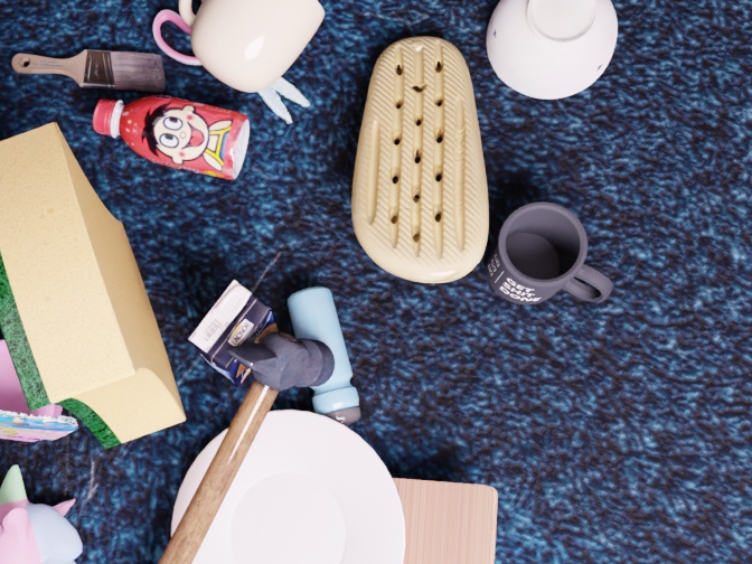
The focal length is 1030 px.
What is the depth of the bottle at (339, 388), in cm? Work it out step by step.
Opposite edges: (307, 287), (342, 423)
True size across the view ≈ 12.2 cm
Size in pixels = sqrt((342 - 307)^2 + (423 - 287)^2) = 140 px
Distance from the camera = focal length * true size / size in pixels = 1030 * 12.2 / 140 = 89.8 cm
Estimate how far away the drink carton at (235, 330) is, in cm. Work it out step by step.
Opposite edges: (263, 302), (213, 368)
True size across the view ≈ 6.9 cm
Size in pixels = sqrt((263 - 213)^2 + (368 - 302)^2) = 83 px
Distance from the camera = focal length * true size / size in pixels = 1030 * 6.9 / 83 = 85.6 cm
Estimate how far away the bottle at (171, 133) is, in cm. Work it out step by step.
Opposite edges: (93, 114), (247, 148)
True size across the view ≈ 14.2 cm
Size in pixels = sqrt((247 - 93)^2 + (148 - 114)^2) = 158 px
Distance from the camera = focal length * true size / size in pixels = 1030 * 14.2 / 158 = 92.6 cm
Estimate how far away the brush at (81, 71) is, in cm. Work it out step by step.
Opposite edges: (10, 61), (164, 73)
True size across the view ≈ 14.6 cm
Size in pixels = sqrt((164 - 10)^2 + (73 - 61)^2) = 154 px
Distance from the camera = focal length * true size / size in pixels = 1030 * 14.6 / 154 = 97.6 cm
